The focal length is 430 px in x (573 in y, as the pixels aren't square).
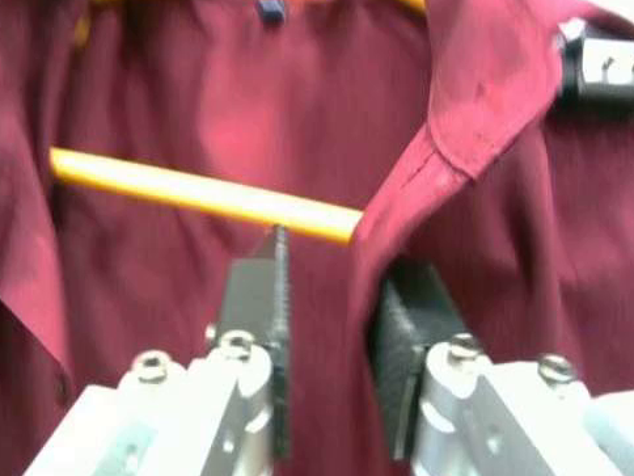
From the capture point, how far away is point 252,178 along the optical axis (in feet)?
0.685

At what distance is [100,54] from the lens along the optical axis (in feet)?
0.626

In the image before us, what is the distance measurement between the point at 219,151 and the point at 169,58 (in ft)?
0.133

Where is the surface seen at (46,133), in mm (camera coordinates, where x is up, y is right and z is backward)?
(35, -119, -177)

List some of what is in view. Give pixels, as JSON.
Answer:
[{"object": "yellow hanger", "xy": [193, 193]}]

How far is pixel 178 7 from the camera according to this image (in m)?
0.207

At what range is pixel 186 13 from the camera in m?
0.209

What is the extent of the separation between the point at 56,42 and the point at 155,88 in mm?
43

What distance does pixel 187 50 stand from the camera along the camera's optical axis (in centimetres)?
20.7

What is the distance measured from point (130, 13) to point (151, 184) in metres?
0.070

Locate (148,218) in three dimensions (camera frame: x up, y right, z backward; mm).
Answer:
(7, -78, -190)

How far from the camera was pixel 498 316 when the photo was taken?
0.559ft

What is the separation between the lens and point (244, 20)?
0.219 metres

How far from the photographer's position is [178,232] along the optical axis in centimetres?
18.9

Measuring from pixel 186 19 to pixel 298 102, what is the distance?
6.4 centimetres
